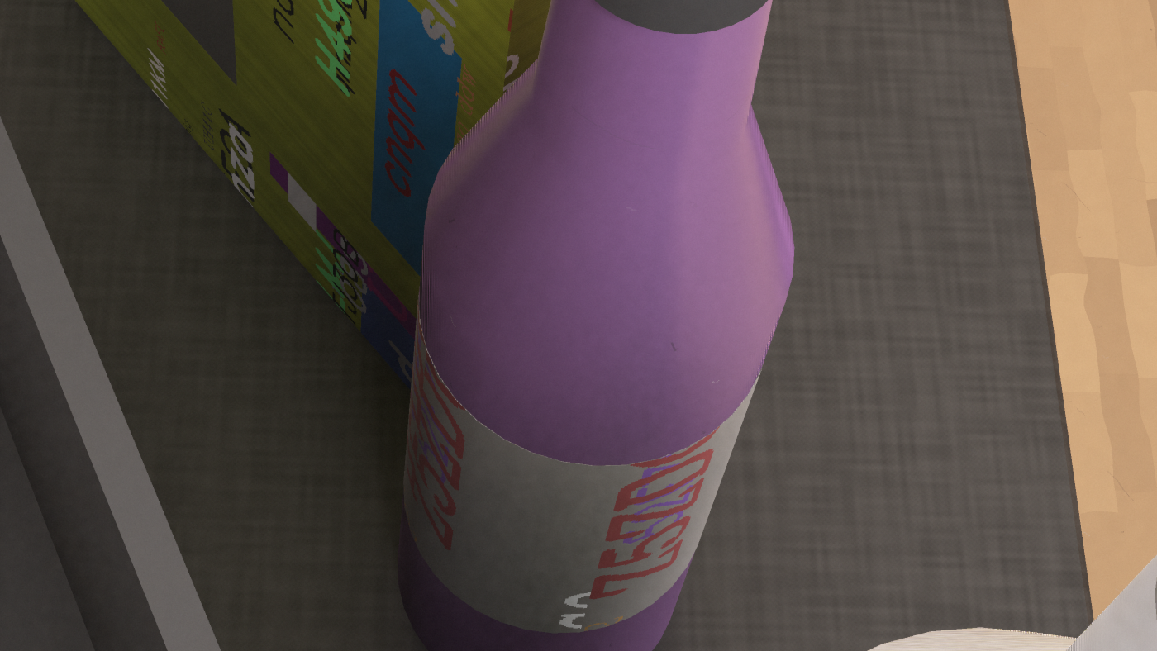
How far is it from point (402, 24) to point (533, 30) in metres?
0.036

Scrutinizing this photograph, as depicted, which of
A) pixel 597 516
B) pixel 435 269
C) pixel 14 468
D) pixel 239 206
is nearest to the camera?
pixel 435 269

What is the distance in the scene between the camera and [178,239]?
20.59 inches

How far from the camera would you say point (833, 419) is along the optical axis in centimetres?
51.8

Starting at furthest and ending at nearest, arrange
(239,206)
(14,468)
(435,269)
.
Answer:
1. (239,206)
2. (14,468)
3. (435,269)

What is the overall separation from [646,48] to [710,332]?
6.4cm

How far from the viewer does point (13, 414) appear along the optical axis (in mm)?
455

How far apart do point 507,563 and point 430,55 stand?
0.093 meters

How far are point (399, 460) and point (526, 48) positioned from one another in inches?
5.78

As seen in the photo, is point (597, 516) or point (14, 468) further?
point (14, 468)

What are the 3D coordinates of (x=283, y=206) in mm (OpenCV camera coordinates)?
(-65, -26, 511)

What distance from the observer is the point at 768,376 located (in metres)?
0.521

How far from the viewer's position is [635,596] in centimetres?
43.7

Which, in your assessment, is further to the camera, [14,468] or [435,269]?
[14,468]

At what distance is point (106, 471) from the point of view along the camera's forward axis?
0.310 metres

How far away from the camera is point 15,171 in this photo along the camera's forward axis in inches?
13.02

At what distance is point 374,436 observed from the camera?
0.504m

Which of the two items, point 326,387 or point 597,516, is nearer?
point 597,516

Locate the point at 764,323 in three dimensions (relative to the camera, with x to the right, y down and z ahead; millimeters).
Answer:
(29, 0, 365)

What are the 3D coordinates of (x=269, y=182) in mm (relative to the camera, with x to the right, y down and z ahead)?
(-68, -32, 509)

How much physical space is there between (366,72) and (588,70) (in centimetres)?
12.3

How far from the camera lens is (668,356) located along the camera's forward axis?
1.161 ft

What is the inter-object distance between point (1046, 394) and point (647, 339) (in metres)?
0.201
